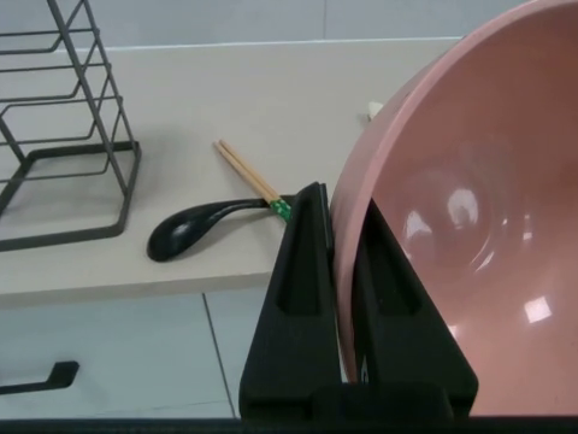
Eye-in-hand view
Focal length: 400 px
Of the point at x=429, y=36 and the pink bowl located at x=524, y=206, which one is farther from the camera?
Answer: the point at x=429, y=36
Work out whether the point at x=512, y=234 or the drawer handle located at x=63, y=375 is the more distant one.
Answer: the drawer handle located at x=63, y=375
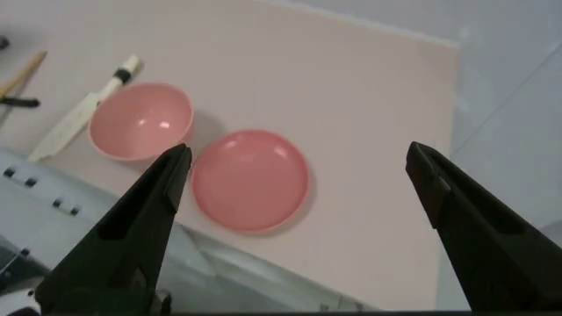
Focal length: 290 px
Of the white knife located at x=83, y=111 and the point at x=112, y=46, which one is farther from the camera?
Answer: the point at x=112, y=46
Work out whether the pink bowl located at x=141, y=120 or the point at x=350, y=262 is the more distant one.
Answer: the pink bowl located at x=141, y=120
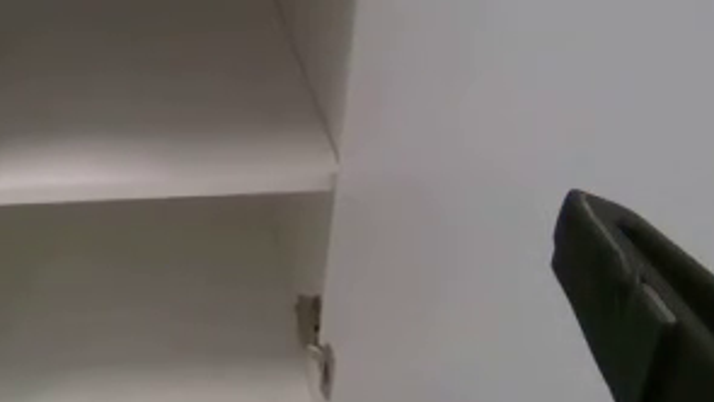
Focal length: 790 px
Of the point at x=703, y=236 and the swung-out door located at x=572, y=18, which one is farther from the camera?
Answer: the swung-out door located at x=572, y=18
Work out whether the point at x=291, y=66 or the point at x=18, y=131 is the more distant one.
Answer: the point at x=291, y=66
